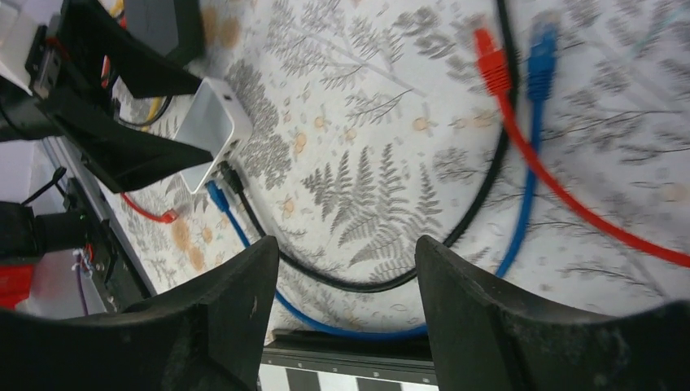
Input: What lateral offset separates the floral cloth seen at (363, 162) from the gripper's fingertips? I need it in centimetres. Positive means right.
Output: 1.2
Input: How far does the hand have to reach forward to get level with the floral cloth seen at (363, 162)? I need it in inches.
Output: 4.3
